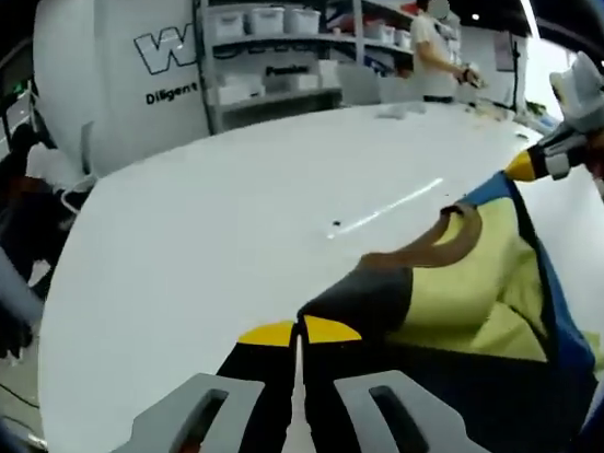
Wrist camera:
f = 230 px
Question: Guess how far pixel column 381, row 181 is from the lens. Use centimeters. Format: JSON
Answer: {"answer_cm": 38.4}

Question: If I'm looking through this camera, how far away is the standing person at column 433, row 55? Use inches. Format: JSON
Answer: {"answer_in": 41.8}

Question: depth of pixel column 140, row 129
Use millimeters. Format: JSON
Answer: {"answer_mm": 1683}

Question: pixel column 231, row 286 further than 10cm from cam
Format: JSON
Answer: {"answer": true}

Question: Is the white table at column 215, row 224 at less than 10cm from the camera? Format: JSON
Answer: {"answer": false}

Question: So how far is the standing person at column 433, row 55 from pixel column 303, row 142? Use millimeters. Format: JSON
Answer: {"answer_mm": 1392}

